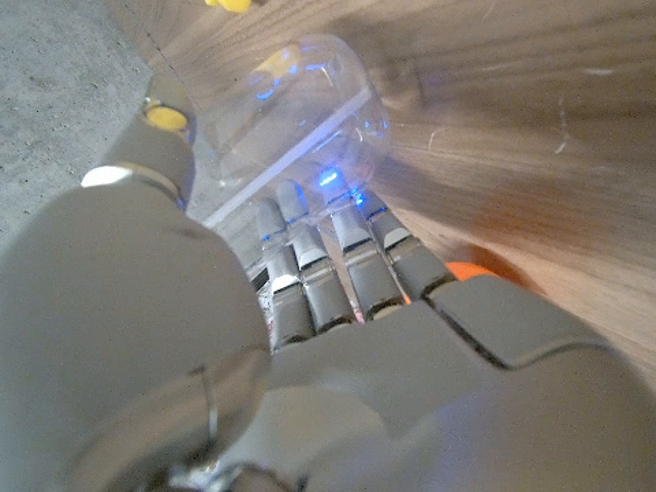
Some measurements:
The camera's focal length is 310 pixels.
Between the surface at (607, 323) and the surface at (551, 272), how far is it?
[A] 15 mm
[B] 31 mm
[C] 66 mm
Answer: B
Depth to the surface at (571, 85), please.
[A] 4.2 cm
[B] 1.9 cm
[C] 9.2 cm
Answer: C
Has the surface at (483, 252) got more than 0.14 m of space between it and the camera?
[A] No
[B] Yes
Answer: B
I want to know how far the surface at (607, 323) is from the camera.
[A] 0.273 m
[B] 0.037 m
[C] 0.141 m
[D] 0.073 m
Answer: C
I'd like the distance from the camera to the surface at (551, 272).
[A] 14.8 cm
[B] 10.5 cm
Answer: A
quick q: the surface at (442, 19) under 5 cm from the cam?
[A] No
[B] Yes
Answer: A
